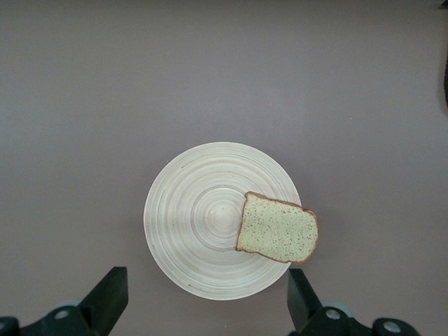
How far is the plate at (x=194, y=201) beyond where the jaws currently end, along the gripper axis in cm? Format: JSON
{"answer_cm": 36.9}
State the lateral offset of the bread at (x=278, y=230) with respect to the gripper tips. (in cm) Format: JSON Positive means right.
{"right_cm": 10.6}
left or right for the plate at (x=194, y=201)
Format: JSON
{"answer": "left"}
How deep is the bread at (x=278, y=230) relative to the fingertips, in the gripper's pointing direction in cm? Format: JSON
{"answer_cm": 32.5}
